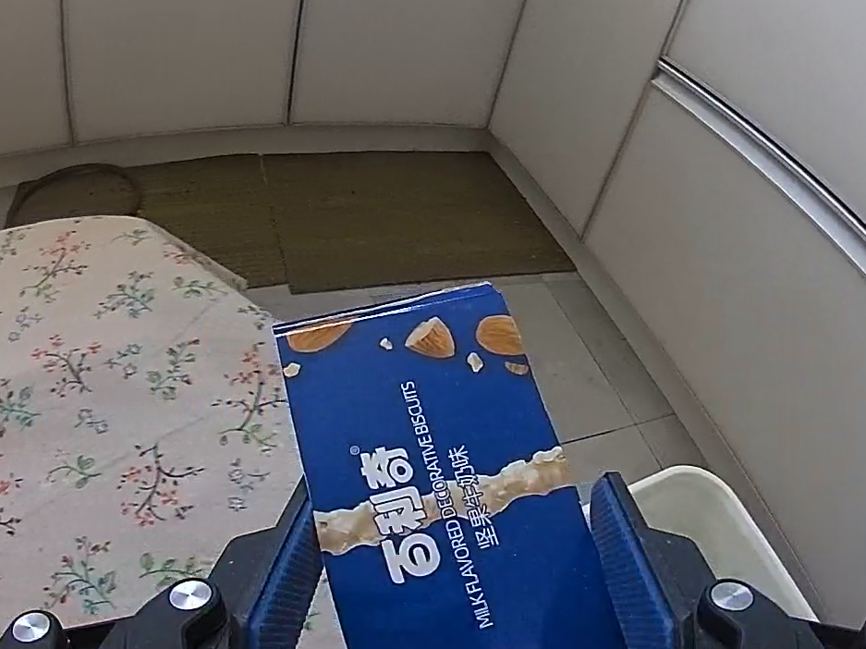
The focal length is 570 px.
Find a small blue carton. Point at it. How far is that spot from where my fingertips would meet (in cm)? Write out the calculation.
Where the fingertips would meet: at (464, 495), depth ~ 13.1 cm
Small blue carton: at (457, 549), depth ~ 10.4 cm
Forward = object depth - fingertip depth = 10.4 - 13.1 = -2.7 cm
Right of the fingertips ~ -0.1 cm
Down from the fingertips ~ 0.4 cm
Distance = sqrt(forward**2 + right**2 + down**2) = sqrt((-2.7)**2 + (-0.1)**2 + 0.4**2) = 2.7 cm
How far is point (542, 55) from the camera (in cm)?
90.1
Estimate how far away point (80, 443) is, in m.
0.288
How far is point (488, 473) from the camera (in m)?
0.112
